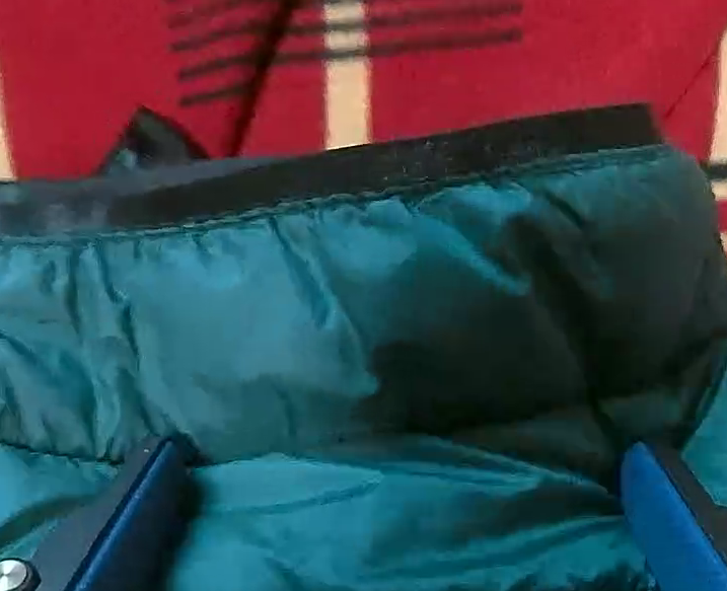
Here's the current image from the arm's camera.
camera range to the jacket located at (206, 372) (mm)	109
depth reading for the surface at (11, 290) (mm)	120
Euclidean the jacket located at (206, 372)–the surface at (11, 290) (mm)	51
the surface at (89, 152) depth value (mm)	186
